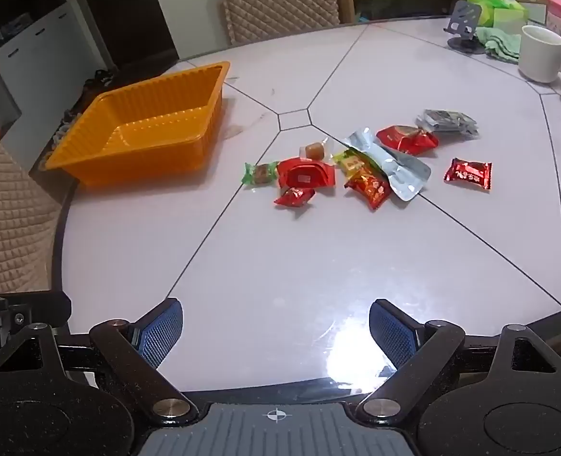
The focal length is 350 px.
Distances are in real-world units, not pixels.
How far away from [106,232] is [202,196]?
140mm

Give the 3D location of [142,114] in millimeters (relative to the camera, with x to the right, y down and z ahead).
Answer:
(-253, -207, 600)

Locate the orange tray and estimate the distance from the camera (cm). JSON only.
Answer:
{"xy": [143, 131], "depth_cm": 58.0}

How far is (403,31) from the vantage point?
67.6 cm

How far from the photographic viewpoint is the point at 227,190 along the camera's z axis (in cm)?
43.9

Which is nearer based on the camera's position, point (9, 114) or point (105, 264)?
point (105, 264)

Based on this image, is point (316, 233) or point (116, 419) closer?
point (116, 419)

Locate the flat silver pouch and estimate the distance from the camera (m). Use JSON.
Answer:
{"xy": [392, 167], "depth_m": 0.382}

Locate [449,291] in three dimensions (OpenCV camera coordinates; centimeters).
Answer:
(15.4, 5.9, 29.9)

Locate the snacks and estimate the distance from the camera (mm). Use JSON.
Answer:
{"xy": [366, 158], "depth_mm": 400}

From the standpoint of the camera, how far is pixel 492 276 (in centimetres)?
29.7

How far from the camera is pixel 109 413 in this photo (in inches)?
2.06

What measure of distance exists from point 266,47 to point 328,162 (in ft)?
1.43

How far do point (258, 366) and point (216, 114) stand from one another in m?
0.38

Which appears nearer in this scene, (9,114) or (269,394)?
(269,394)

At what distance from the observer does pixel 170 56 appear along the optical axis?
2.81 m

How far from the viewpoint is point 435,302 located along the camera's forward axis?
0.30m

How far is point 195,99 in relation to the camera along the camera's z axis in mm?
574

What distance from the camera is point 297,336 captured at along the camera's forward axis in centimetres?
30.4

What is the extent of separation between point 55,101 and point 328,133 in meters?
2.65
